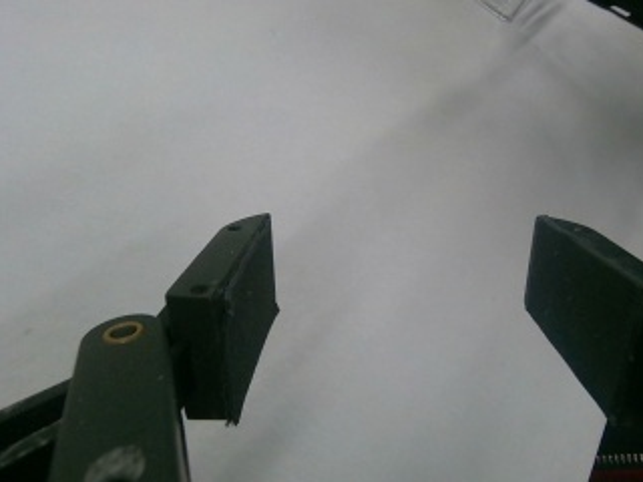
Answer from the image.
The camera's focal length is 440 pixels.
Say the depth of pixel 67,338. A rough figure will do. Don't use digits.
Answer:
One hundred forty-five millimetres
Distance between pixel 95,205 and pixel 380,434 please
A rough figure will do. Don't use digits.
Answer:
One hundred thirty-four millimetres
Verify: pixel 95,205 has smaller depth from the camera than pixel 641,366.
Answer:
No
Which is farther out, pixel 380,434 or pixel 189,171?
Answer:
Pixel 189,171
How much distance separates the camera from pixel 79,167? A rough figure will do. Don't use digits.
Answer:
One hundred seventy-five millimetres
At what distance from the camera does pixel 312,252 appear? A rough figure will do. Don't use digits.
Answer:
One hundred eighty-three millimetres
